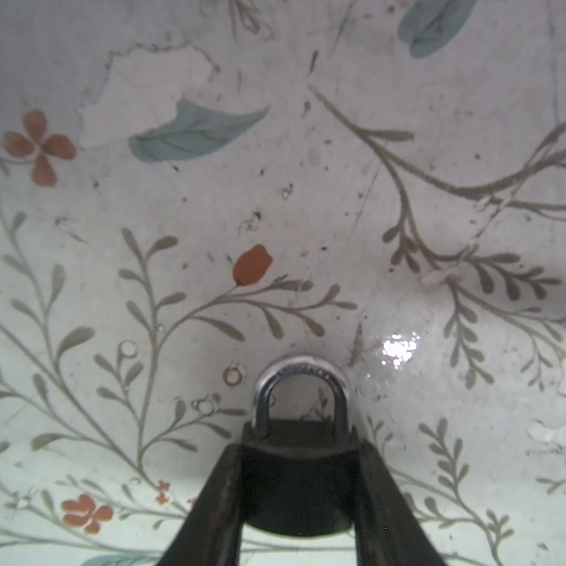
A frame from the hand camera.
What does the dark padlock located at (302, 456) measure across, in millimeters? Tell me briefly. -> Width-wise, the dark padlock located at (302, 456) comes in at 31 mm.
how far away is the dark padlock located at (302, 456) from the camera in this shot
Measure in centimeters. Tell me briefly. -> The distance between the lens and the dark padlock located at (302, 456) is 8.0 cm.
